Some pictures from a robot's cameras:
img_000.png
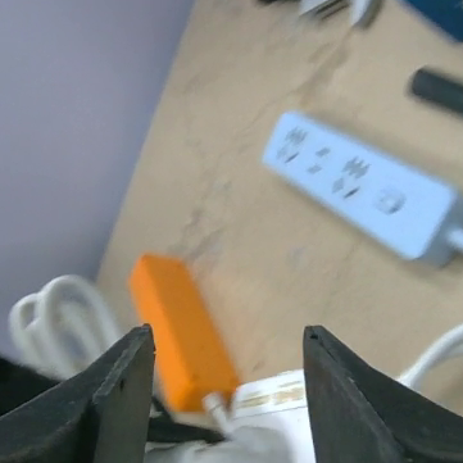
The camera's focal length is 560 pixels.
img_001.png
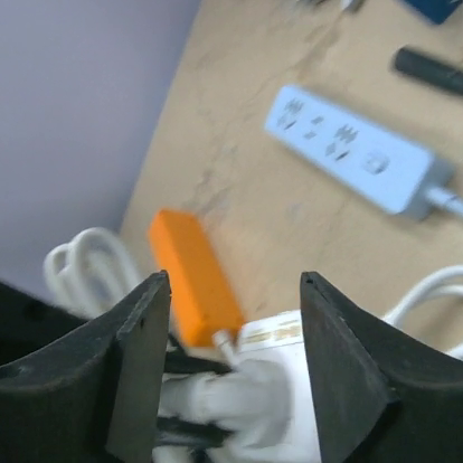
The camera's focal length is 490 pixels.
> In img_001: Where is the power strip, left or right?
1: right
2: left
1
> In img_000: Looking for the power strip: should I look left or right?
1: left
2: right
2
